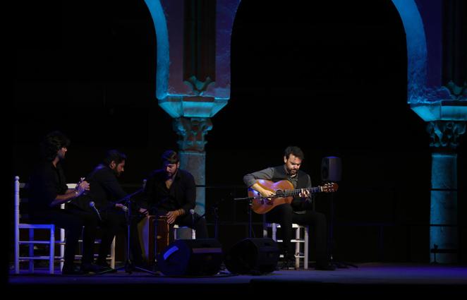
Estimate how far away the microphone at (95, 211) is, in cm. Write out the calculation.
Edges: (90, 201), (101, 220)
Real span across the line of sight ≈ 19.2 cm
Span in pixels = √((101 - 90)² + (220 - 201)²) = 22 px
Focal length ≈ 1790 px
Distance from the camera = focal length × real span / span in pixels = 1790 × 19.2 / 22 = 1562.2 cm
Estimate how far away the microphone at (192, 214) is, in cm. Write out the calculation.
Edges: (192, 208), (193, 239)
Real span across the line of sight ≈ 27.4 cm
Span in pixels = √((193 - 192)² + (239 - 208)²) = 31 px
Distance from the camera = focal length × real span / span in pixels = 1790 × 27.4 / 31 = 1582.1 cm
